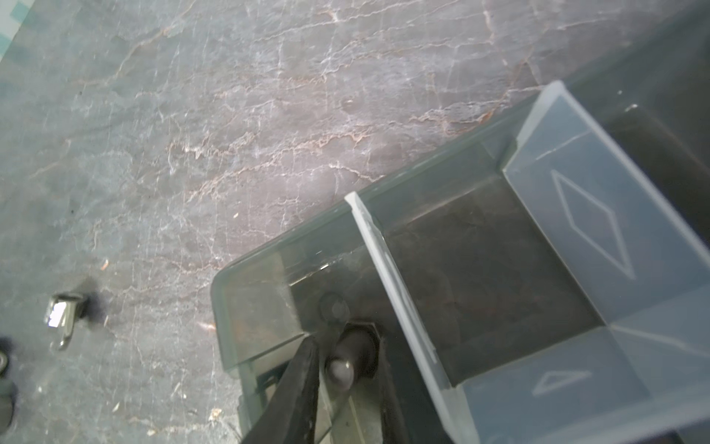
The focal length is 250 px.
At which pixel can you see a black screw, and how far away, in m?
[355, 355], 0.088 m

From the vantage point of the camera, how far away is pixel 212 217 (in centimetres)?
17.0

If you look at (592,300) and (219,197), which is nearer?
(592,300)

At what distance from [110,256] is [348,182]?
7.66 inches

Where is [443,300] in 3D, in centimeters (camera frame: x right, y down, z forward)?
(4.4, 3.8, 11.5)

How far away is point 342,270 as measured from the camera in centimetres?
13.2

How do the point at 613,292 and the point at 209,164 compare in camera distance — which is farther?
the point at 209,164

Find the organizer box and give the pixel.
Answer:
(261,307)

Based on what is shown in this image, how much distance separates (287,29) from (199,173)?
12.4 cm

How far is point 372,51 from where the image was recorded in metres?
0.163

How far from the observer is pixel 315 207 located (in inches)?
5.87

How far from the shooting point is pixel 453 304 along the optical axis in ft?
0.372

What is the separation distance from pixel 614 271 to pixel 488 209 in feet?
0.156

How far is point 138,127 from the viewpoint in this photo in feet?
0.718

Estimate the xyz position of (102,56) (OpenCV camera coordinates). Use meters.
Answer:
(-0.267, -0.158, 0.268)

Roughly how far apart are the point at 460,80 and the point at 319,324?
5.81 inches

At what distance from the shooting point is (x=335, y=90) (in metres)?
0.165

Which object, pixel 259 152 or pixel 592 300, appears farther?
pixel 259 152

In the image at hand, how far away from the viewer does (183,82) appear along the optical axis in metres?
0.215
